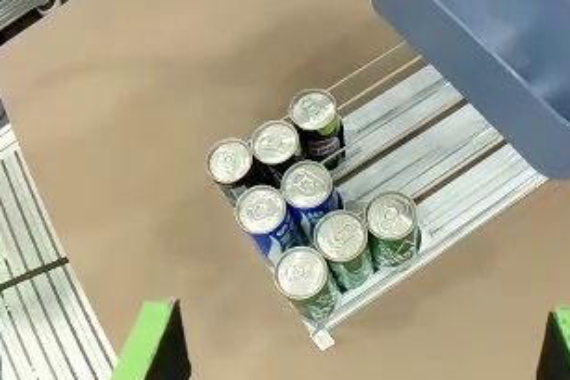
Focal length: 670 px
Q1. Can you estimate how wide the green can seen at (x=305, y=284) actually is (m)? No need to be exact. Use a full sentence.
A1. Width-wise, the green can seen at (x=305, y=284) comes in at 0.05 metres.

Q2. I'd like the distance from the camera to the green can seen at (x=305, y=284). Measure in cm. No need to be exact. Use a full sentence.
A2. The camera sees the green can seen at (x=305, y=284) at a depth of 62 centimetres.

